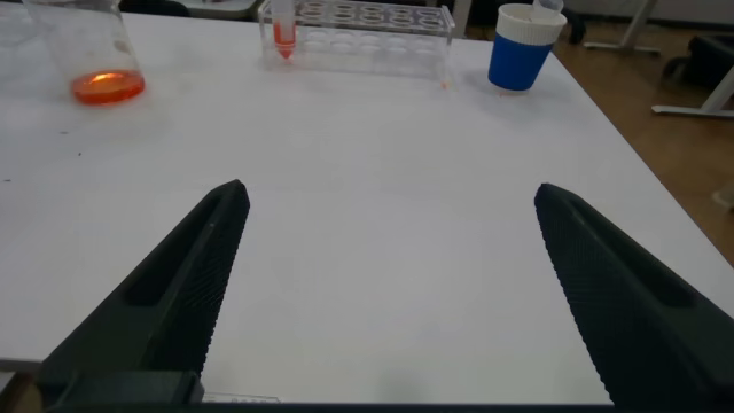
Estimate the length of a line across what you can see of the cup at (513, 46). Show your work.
Physical size ≈ 6.4 cm
Opposite edges: (494, 43), (548, 52)
Size in the image = √((548 - 494)² + (52 - 43)²) = 55 px
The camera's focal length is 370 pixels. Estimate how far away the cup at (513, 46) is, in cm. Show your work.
Depth = focal length × physical size / size in the image = 370 × 6.4 / 55 = 43.1 cm
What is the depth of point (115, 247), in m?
0.27
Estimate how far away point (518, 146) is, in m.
0.40
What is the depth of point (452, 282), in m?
0.27
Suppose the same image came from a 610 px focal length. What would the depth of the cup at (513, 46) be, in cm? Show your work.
Depth = focal length × physical size / size in the image = 610 × 6.4 / 55 = 71.0 cm
